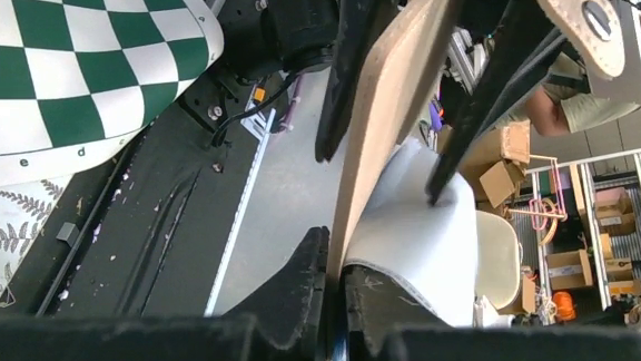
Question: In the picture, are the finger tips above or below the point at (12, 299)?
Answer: above

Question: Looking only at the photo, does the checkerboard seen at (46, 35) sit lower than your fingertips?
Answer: no

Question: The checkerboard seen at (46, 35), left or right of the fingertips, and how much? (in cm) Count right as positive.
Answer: -21

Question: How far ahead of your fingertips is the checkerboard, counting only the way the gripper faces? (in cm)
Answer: 22

